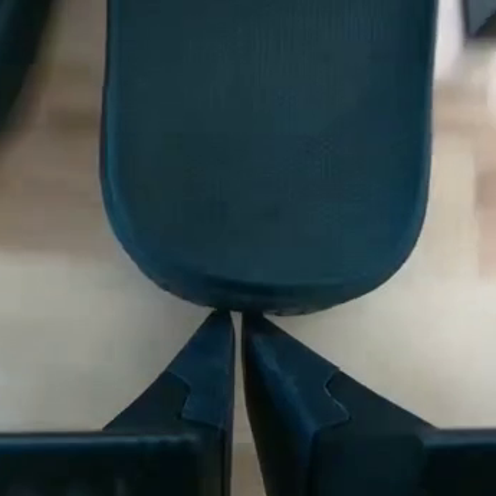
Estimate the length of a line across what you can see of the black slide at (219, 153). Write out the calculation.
Real size ≈ 7.0 cm
Opposite edges: (102, 153), (429, 153)
Apparent size = 429 - 102 = 327 px
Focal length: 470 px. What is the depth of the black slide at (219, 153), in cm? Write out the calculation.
Depth = focal length * real size / apparent size = 470 * 7.0 / 327 = 10.1 cm
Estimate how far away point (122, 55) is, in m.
0.102
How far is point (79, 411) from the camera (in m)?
0.119
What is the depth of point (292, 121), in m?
0.099
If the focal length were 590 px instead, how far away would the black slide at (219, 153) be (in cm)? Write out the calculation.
Depth = focal length * real size / apparent size = 590 * 7.0 / 327 = 12.6 cm
